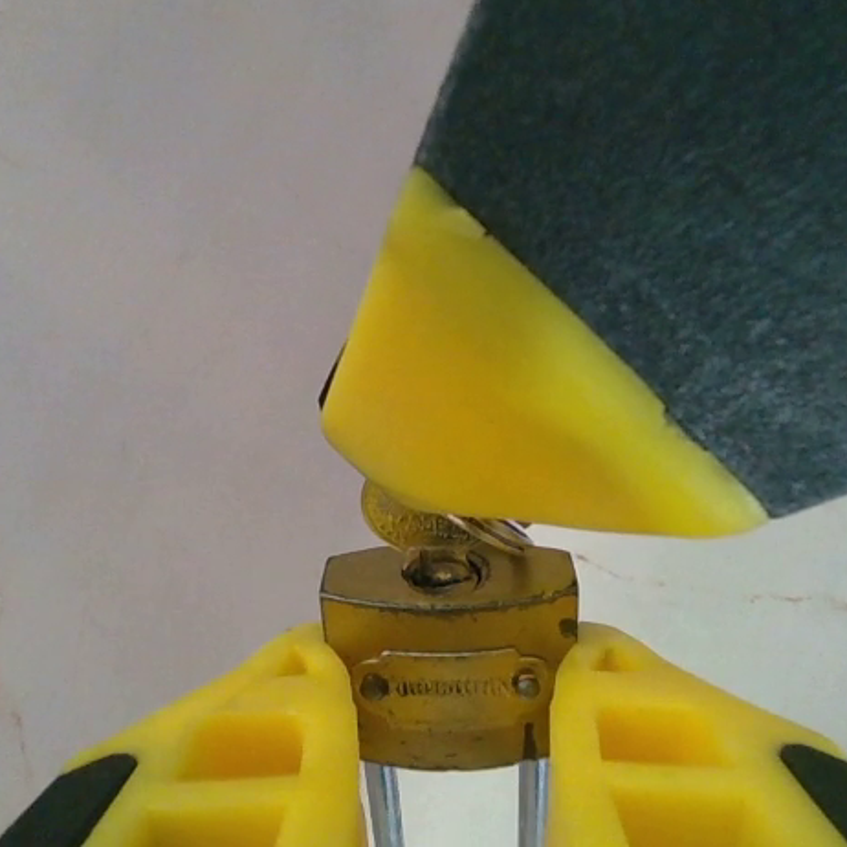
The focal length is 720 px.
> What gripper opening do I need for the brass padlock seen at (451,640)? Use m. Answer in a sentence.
The span of the brass padlock seen at (451,640) from edge to edge is 0.026 meters.
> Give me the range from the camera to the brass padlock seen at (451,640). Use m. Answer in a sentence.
The z-distance from the camera to the brass padlock seen at (451,640) is 0.081 meters.
